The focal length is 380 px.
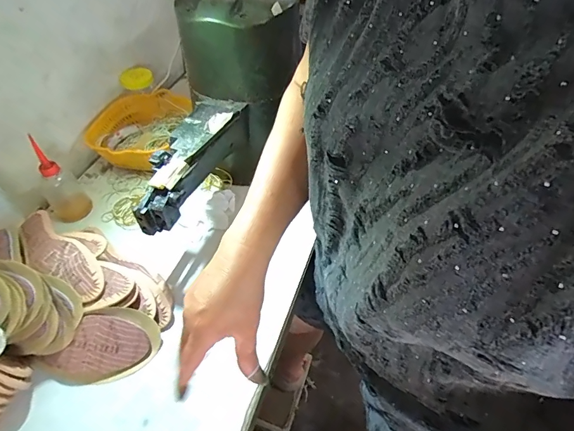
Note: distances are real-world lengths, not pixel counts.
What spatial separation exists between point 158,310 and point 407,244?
1.533ft

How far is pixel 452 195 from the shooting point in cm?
17.8

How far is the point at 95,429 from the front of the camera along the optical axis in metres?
0.481

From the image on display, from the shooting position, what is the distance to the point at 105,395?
511 mm

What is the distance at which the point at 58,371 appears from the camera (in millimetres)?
513

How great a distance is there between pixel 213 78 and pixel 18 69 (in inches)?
13.49

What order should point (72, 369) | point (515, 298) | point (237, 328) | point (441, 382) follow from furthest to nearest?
point (72, 369) > point (237, 328) > point (441, 382) > point (515, 298)

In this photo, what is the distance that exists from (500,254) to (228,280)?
24.8cm

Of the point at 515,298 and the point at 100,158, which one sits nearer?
the point at 515,298

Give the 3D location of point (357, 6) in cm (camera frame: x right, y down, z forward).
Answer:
(4.2, -12.6, 23.0)

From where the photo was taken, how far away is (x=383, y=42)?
21.6 centimetres

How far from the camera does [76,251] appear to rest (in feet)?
1.829

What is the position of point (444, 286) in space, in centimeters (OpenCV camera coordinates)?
(7.2, 3.2, 17.4)

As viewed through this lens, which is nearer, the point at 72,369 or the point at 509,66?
the point at 509,66

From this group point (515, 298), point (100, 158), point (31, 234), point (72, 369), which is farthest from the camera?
point (100, 158)

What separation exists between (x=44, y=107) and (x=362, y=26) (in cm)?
78.9

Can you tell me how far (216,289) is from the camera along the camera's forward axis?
35.1 centimetres

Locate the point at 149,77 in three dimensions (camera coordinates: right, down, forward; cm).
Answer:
(-31.8, -31.8, 87.9)

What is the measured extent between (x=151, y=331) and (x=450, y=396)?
1.358 ft

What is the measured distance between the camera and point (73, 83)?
0.824 m

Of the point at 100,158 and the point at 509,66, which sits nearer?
the point at 509,66

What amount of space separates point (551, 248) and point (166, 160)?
491mm

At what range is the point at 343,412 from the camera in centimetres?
121.2
